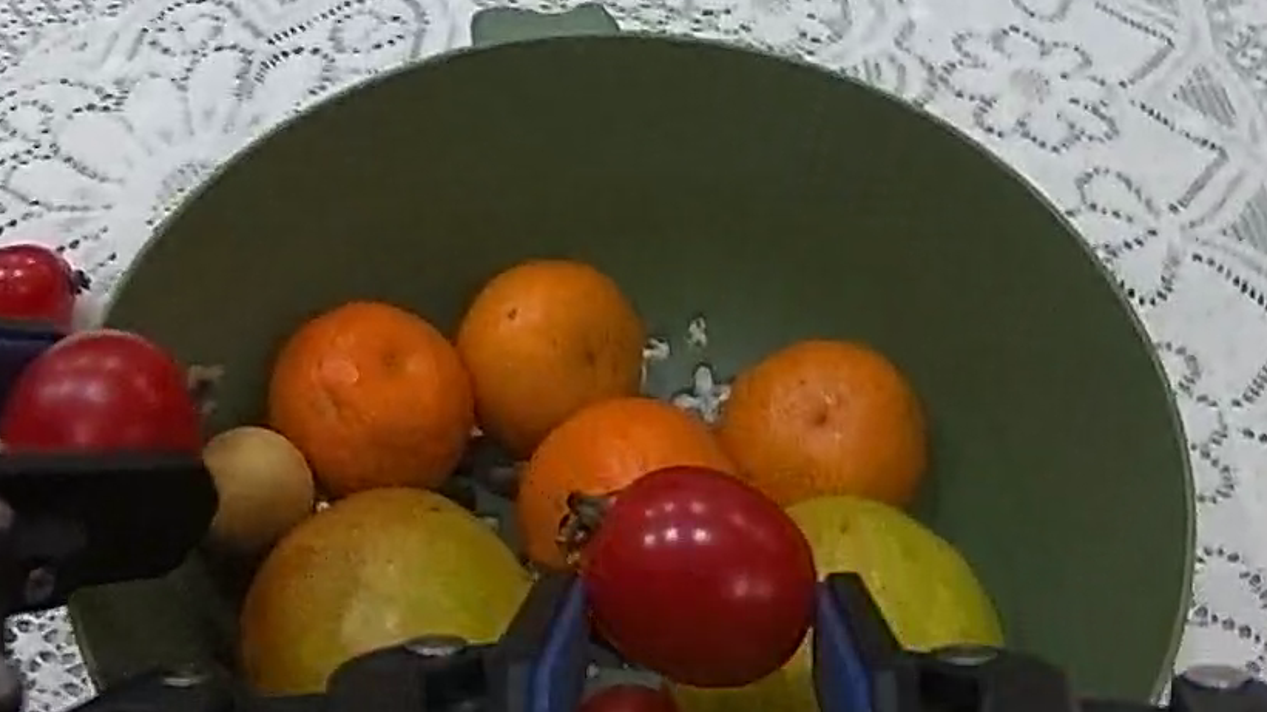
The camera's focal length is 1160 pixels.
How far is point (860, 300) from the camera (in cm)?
26.5
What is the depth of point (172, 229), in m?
0.207
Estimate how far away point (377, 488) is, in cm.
21.2
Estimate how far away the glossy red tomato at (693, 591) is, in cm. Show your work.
Real span ≈ 2.6 cm
Edges: (654, 670), (747, 485)
Span in the image = √((747 − 654)² + (670 − 485)²) = 207 px
Distance = focal length × real span ÷ span in the image = 1160 × 2.6 ÷ 207 = 14.6 cm
